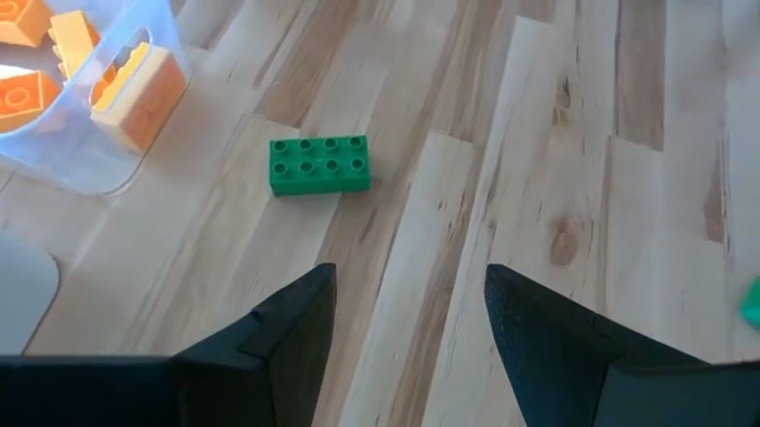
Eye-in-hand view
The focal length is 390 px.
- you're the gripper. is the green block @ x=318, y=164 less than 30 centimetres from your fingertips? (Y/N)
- Y.
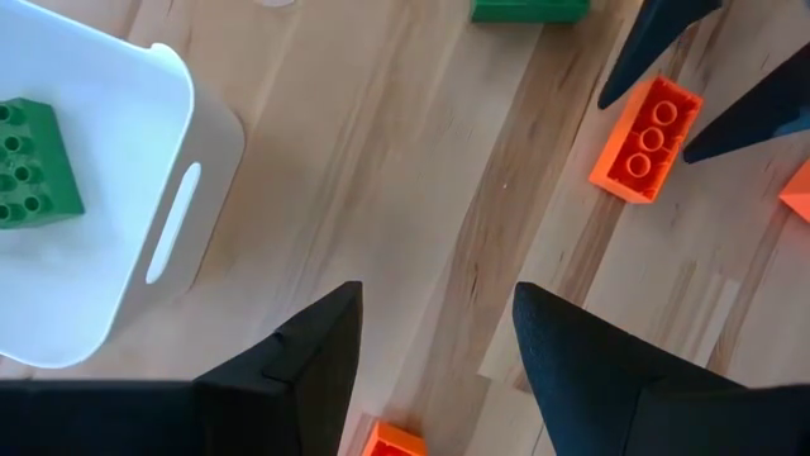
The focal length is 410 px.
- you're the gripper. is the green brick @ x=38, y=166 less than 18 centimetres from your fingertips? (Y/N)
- N.
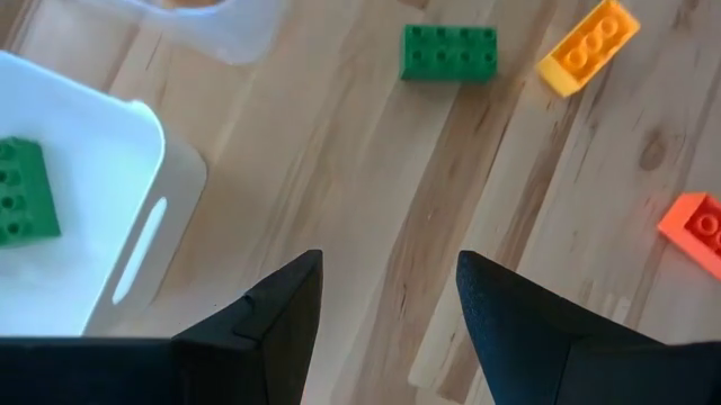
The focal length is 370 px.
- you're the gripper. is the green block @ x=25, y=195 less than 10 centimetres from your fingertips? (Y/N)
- N.
